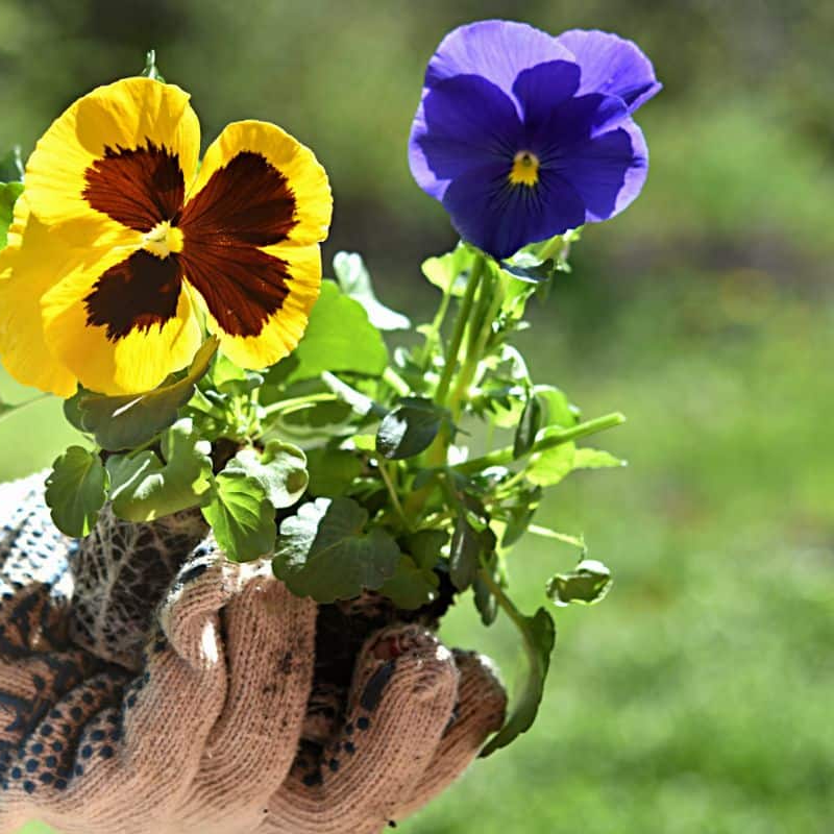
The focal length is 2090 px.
the flower stem at x=542, y=443 depth (m): 0.515
distance between point x=118, y=395 and point x=132, y=168 (m): 0.050
the purple pansy flower at x=532, y=130 depth (m): 0.478
measured depth of the yellow pansy flower at x=154, y=245 (m): 0.464
true distance the purple pansy flower at x=532, y=130 to the flower stem at x=542, y=443 (m): 0.081
direct distance point x=247, y=428–the yellow pansy flower at x=154, y=245 (m): 0.060
